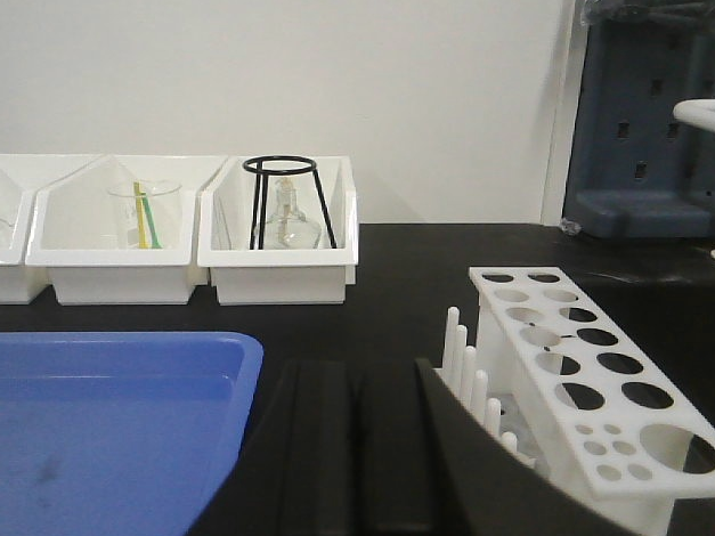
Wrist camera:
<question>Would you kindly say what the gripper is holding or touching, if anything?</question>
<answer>Nothing that can be seen</answer>
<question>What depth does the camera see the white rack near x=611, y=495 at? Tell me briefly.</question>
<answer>From the lens, the white rack near x=611, y=495 is about 0.234 m away.</answer>
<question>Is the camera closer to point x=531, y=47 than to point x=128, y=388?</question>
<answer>no</answer>
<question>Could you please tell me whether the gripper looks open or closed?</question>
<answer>Closed or nearly closed</answer>
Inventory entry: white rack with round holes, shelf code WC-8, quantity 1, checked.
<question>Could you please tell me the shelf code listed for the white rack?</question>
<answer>WC-8</answer>
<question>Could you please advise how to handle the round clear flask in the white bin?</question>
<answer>Gently, as it may be fragile</answer>
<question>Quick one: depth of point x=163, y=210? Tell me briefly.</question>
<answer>In this image, the depth of point x=163, y=210 is roughly 0.610 m.</answer>
